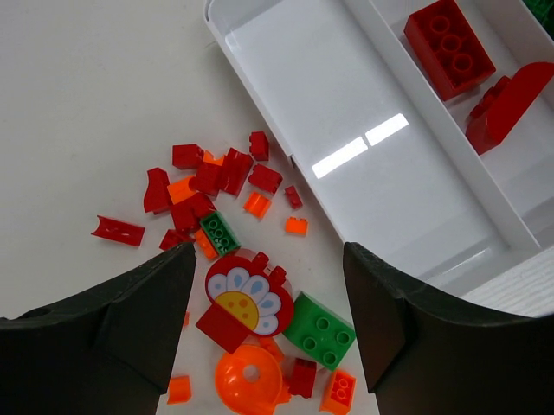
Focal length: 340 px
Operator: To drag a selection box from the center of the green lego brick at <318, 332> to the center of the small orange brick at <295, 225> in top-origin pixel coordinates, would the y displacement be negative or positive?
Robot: negative
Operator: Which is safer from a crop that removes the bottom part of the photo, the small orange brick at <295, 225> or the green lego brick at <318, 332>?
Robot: the small orange brick
